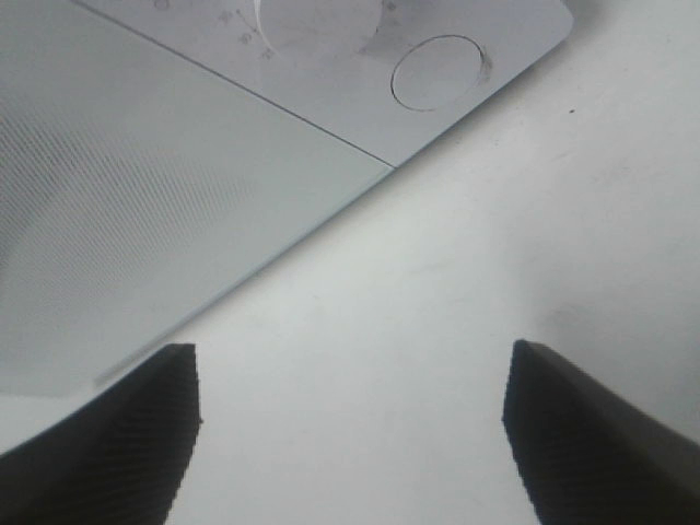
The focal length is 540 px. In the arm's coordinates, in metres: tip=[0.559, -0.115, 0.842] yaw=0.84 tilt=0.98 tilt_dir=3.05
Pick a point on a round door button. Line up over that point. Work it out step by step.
Round door button: pixel (438, 71)
Spot straight below the gripper: (532, 408)
Offset right in the picture ~ -0.007 m
Offset up in the picture ~ 0.124 m
Picture right, in the arm's axes = (cos(yaw), sin(yaw)) = (cos(0.84), sin(0.84)) = (0.667, 0.745)
Picture up, in the arm's axes = (-sin(yaw), cos(yaw)) = (-0.745, 0.667)
Move = offset right * picture right + offset up * picture up = -0.007 * (0.667, 0.745) + 0.124 * (-0.745, 0.667) = (-0.097, 0.077) m
New position = tip + move = (0.559, -0.115) + (-0.097, 0.077) = (0.462, -0.038) m
Length of the move = sqrt((-0.097)**2 + 0.077**2) = 0.124 m
Lined up before moving (within 0.02 m)? 0.124 >= 0.02, so no
